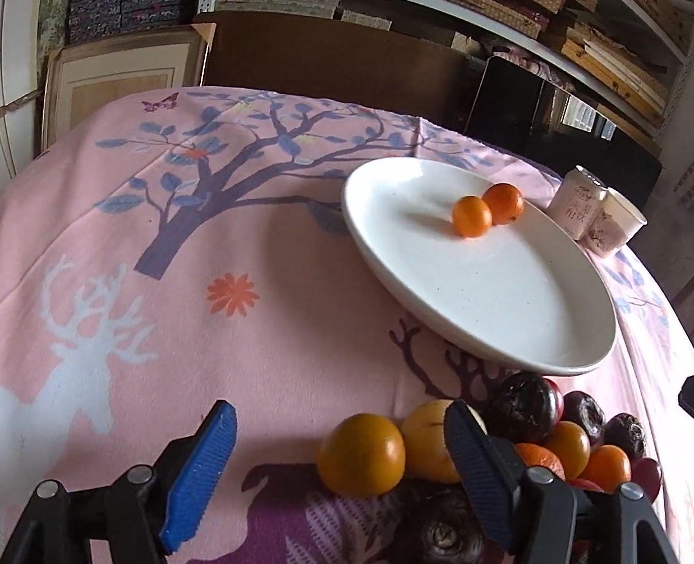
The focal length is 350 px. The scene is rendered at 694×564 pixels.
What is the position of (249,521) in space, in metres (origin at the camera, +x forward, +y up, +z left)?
(0.114, -0.098, 0.041)

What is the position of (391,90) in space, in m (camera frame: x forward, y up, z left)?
(0.985, 0.619, -0.143)

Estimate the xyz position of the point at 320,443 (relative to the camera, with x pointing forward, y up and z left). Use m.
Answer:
(0.148, -0.075, 0.012)

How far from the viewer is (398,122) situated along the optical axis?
0.486 metres

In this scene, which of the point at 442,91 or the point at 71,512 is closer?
the point at 71,512

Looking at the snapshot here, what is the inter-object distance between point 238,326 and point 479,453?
5.59 inches

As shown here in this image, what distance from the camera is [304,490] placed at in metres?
0.130

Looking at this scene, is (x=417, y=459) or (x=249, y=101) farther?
(x=249, y=101)

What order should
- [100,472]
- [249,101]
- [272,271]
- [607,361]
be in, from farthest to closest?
[249,101] → [607,361] → [272,271] → [100,472]

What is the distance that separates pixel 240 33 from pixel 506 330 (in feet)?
3.670

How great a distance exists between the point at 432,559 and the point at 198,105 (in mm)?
528

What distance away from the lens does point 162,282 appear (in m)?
0.192

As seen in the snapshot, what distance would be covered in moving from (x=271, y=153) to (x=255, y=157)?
0.77 inches

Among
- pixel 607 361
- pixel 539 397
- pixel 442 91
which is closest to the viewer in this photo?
pixel 539 397

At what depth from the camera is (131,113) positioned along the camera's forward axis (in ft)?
1.231

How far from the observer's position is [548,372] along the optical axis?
16.5 cm

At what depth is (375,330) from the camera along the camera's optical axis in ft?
0.665

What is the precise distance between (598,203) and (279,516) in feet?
1.533

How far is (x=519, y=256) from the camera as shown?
0.304 meters

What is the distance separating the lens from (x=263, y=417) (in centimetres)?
15.1

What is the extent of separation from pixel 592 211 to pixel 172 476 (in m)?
0.483

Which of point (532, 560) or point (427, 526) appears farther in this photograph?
point (427, 526)

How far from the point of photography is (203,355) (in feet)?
0.542
